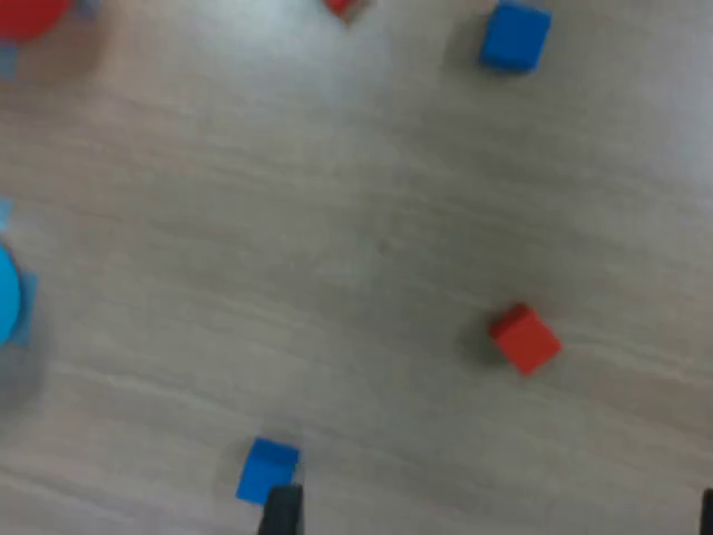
[INFO] required jaw opening for the tiny red cube @ (x=520, y=334): 31mm
[INFO] the blue cube @ (x=518, y=28) distance from viewpoint: 319mm
